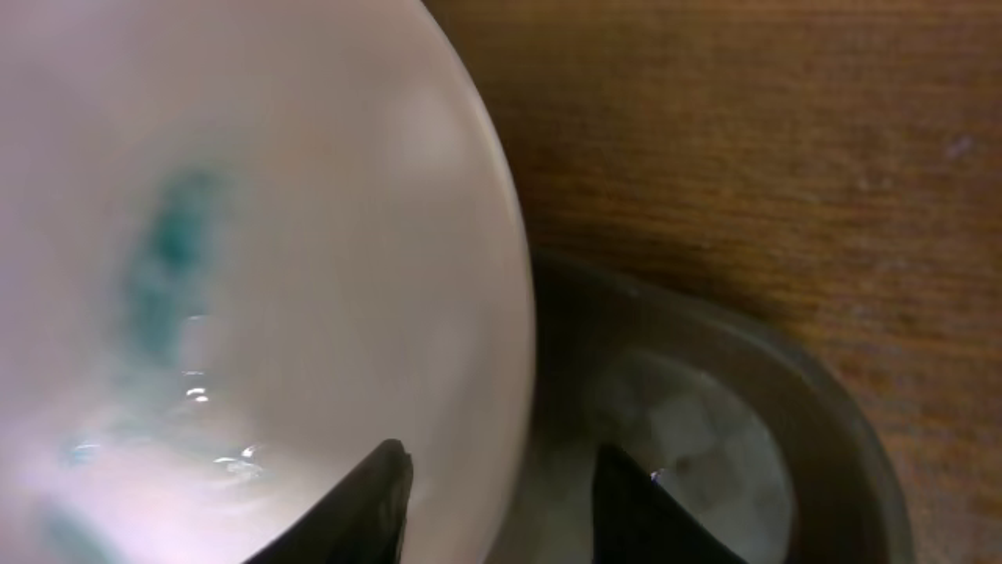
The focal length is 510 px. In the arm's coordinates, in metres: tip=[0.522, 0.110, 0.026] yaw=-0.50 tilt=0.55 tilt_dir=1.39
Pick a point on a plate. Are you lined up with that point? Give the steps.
Plate: at (235, 237)
Where the gripper would land: (525, 426)
Offset right in the picture ≈ -0.086 m
Offset up in the picture ≈ 0.052 m
Picture right, in the arm's axes = (cos(yaw), sin(yaw)) = (cos(-0.50), sin(-0.50)) = (0.878, -0.479)
Picture up, in the arm's axes = (-sin(yaw), cos(yaw)) = (0.479, 0.878)
Move = offset right · picture right + offset up · picture up = -0.086 · (0.878, -0.479) + 0.052 · (0.479, 0.878) = (-0.051, 0.087) m
New position = tip + move = (0.522, 0.110) + (-0.051, 0.087) = (0.471, 0.197) m
Distance to move = √((-0.051)² + 0.087²) = 0.101 m
Lined up (within 0.02 m)? 0.101 ≥ 0.02, so no
